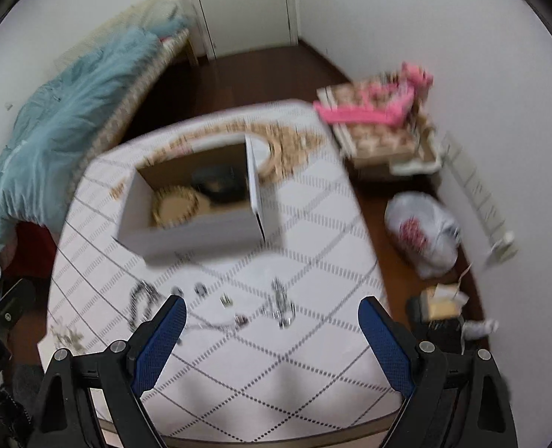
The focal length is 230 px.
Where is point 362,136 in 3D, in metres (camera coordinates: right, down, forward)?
(0.292, -0.297, 0.697)

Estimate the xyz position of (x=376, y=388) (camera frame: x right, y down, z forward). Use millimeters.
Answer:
(111, 177, 184)

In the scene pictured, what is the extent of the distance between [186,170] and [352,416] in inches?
15.10

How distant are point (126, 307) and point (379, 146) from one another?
0.77 meters

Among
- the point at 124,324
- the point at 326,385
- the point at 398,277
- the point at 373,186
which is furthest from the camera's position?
the point at 373,186

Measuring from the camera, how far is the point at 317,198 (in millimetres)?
310

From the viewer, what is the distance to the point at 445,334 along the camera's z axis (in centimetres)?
51.2

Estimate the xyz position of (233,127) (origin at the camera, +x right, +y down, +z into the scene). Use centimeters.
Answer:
(-8.1, -18.8, 41.1)

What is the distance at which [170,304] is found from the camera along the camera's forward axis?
93 millimetres

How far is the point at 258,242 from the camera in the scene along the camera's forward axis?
0.28m

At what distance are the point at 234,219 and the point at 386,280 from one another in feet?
2.03

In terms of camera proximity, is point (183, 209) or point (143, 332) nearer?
point (143, 332)

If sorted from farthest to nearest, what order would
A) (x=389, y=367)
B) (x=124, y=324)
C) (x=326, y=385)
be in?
(x=124, y=324), (x=326, y=385), (x=389, y=367)

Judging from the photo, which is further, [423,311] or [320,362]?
[423,311]

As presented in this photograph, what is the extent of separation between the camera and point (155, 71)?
0.87 metres

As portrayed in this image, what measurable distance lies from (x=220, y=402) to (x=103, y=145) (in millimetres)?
725

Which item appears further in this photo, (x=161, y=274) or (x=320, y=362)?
(x=161, y=274)

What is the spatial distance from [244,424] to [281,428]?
0.04 m

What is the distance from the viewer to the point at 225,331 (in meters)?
0.23

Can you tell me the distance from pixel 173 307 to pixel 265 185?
258 mm

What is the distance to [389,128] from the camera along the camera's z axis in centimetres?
70.1

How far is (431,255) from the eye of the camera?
54.8cm

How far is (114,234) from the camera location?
230mm
